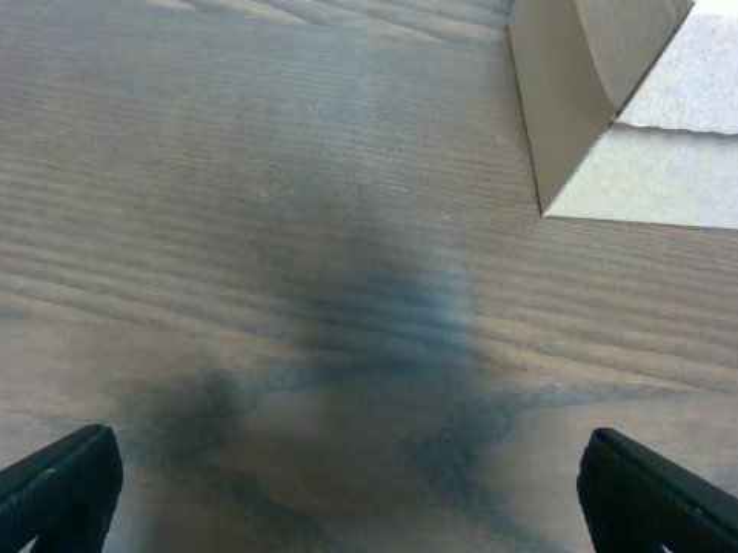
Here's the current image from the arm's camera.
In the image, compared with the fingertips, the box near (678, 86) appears higher.
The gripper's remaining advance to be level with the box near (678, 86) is 9 cm.
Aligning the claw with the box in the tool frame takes 10 cm to the right and 6 cm up.
